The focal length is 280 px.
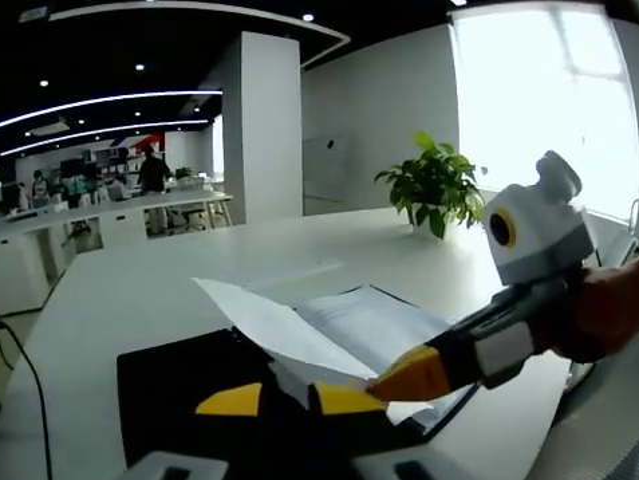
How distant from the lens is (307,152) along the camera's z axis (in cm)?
380.4

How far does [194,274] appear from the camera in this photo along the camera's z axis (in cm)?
62.8

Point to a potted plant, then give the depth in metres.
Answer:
(434,181), 0.871 metres

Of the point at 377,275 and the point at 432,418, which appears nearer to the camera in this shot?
the point at 432,418

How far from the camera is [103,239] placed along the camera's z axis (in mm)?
1807

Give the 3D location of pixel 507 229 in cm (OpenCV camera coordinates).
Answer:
(12.2, -0.8, 15.3)

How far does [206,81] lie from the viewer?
4401mm

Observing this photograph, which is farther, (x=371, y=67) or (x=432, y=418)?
(x=371, y=67)

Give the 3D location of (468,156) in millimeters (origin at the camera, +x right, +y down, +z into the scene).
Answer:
(1386, -778, 2269)

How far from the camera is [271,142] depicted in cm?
290.6

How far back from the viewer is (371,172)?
317.7cm

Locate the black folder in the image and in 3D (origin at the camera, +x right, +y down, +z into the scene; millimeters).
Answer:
(170, 392), at (-173, 181, 265)

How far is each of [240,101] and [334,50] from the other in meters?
1.678

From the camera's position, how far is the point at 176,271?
2.099 feet

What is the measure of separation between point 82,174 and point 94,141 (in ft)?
4.490

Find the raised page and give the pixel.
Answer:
[272,323]

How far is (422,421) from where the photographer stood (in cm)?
23.2

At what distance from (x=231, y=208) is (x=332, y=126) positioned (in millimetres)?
1723

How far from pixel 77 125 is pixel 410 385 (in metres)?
7.137

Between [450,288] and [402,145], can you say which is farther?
[402,145]
